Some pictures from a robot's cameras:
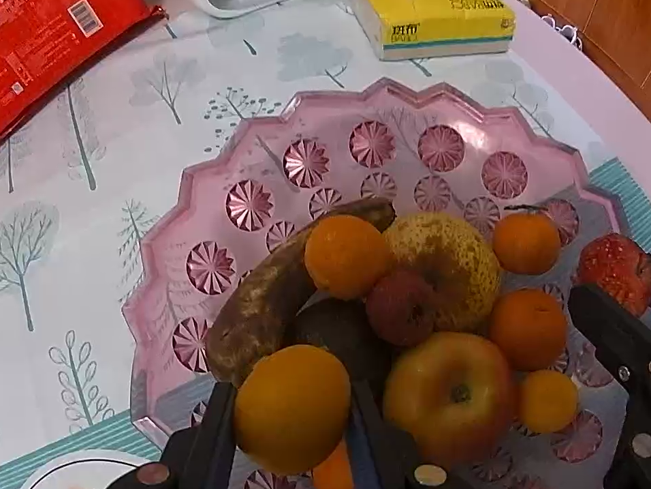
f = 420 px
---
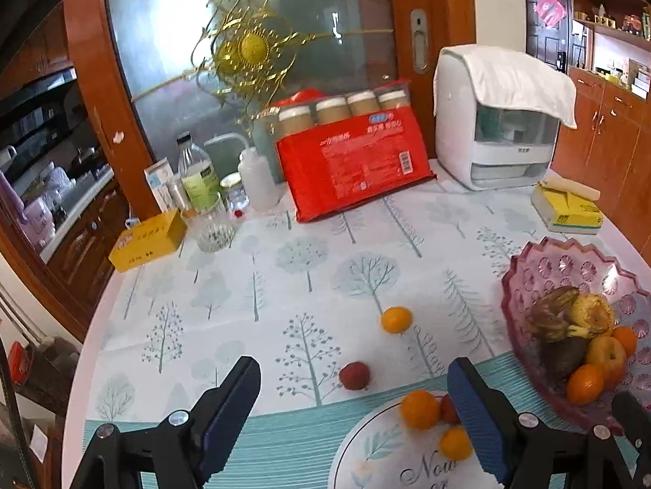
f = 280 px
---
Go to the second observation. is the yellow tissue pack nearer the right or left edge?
right

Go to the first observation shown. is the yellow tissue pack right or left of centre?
right

